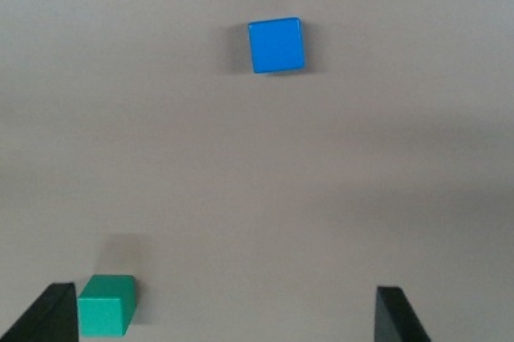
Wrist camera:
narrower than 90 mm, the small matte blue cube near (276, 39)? yes
